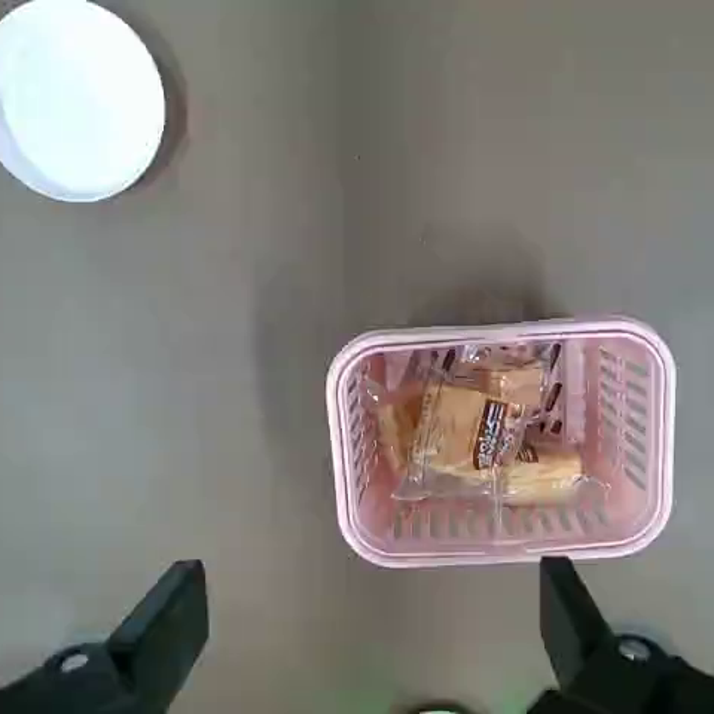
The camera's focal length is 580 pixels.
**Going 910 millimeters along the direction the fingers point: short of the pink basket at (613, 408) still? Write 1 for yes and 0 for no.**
0

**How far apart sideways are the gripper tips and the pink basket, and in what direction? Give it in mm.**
199 right

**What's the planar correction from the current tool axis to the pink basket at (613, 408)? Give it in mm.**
199 right, then 35 down

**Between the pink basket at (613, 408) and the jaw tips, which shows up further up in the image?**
the pink basket at (613, 408)

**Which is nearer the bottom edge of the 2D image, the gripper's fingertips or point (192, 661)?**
point (192, 661)

